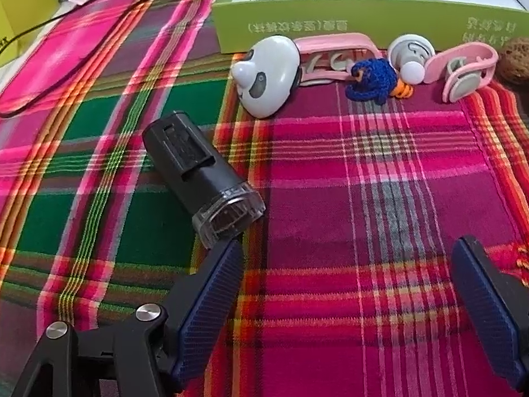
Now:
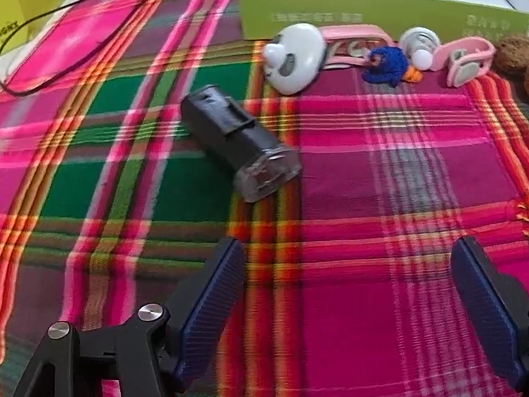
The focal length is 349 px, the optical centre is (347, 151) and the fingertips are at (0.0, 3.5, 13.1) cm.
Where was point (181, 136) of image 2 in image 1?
[147, 167]
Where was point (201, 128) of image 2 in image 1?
[162, 163]
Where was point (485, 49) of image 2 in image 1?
[487, 57]
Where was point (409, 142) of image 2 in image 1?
[394, 173]
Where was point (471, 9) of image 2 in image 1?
[472, 11]
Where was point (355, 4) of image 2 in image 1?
[344, 9]
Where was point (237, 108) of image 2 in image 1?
[198, 140]
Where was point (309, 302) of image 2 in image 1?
[269, 365]
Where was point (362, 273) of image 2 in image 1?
[330, 334]
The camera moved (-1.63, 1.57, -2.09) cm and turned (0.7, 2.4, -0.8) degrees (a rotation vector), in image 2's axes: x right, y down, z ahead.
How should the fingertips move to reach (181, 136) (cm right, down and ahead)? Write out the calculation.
Match in image 1: (147, 167)
Lens distortion: too large to triangulate
Estimated depth ≈ 16.4 cm
Right of the camera ≈ -8.5 cm
Down from the camera ≈ -0.8 cm
From the fingertips = (right, down, depth) − fingertips = (-8.5, -0.8, 16.4) − (0.0, 3.5, 13.1) = (-8.5, -4.3, 3.3) cm
If I closed now, would that point be between the fingertips? no
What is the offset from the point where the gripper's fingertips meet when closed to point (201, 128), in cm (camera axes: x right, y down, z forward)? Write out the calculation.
Match in image 1: (162, 163)
Lens distortion: too large to triangulate
Estimated depth ≈ 14.5 cm
Right of the camera ≈ -6.5 cm
Down from the camera ≈ -1.0 cm
From the fingertips = (right, down, depth) − fingertips = (-6.5, -1.0, 14.5) − (0.0, 3.5, 13.1) = (-6.5, -4.5, 1.4) cm
If I closed now, would that point be between the fingertips? no
